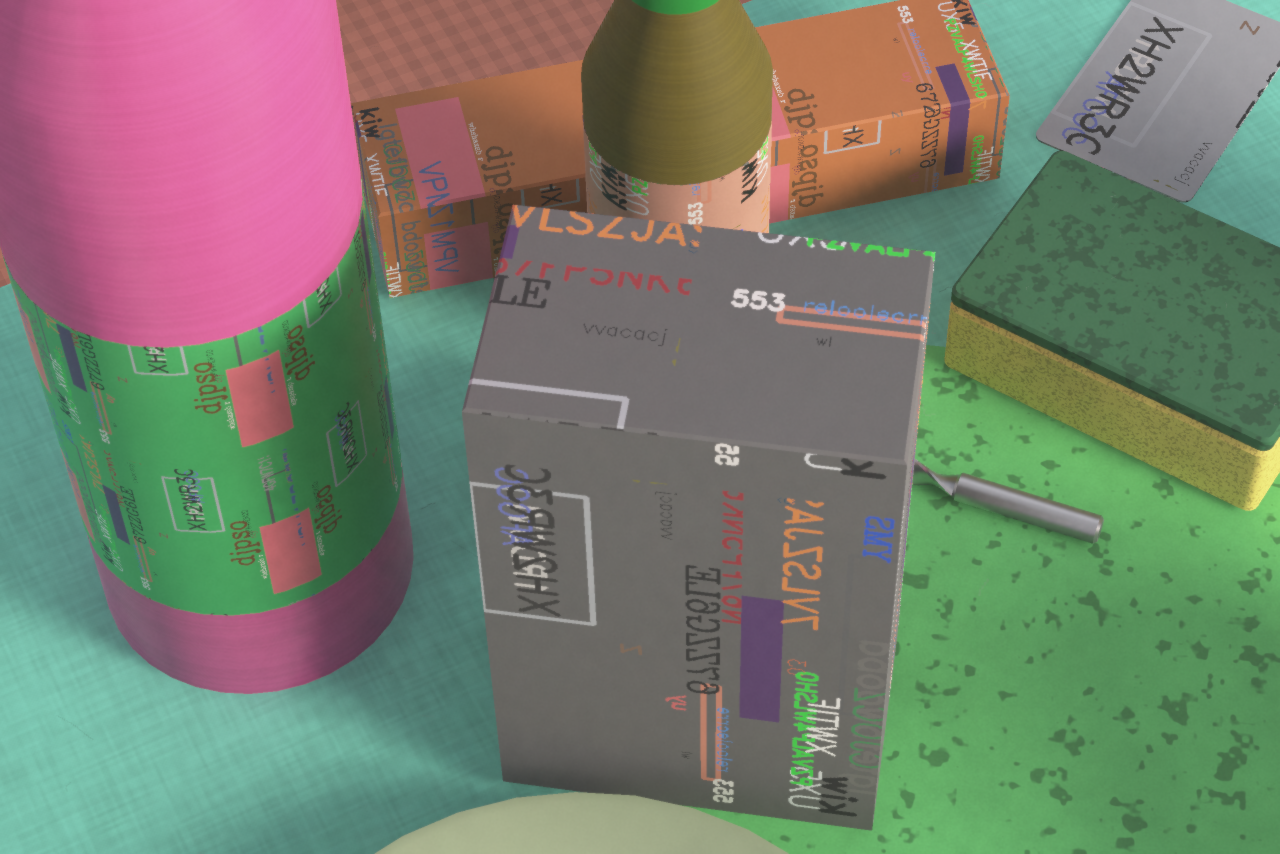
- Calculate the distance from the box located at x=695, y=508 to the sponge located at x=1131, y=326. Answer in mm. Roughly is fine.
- 211 millimetres
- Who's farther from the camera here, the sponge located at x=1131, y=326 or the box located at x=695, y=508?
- the sponge
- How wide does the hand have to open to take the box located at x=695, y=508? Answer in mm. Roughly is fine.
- 101 millimetres
